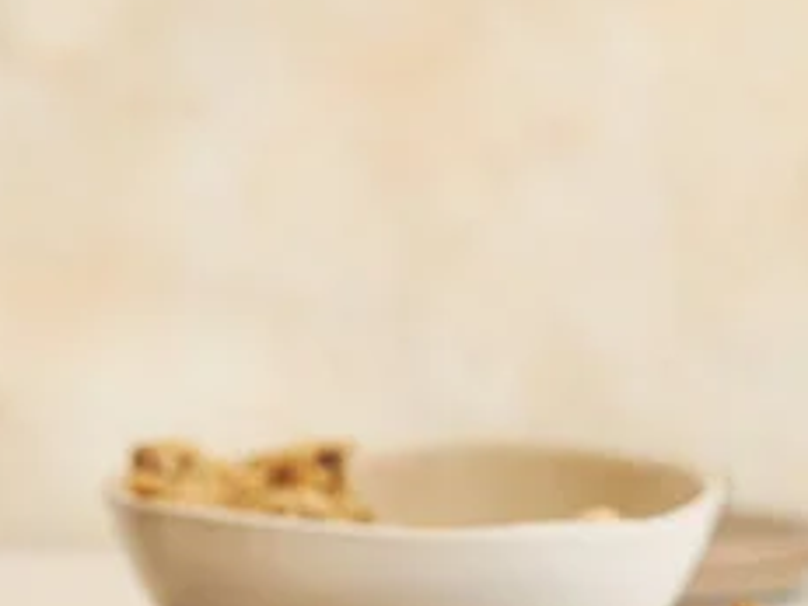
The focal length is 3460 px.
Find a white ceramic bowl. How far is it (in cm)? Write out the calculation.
Position in the image: (445, 572)
Opposite edges: (145, 579), (697, 558)
Size in the image = sqrt((697 - 145)^2 + (579 - 558)^2) = 552 px
Physical size: about 18.6 cm
Depth = focal length * physical size / size in the image = 3460 * 18.6 / 552 = 116.6 cm
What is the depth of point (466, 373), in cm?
156.2
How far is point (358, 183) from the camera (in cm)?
154.8
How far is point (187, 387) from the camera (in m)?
1.573
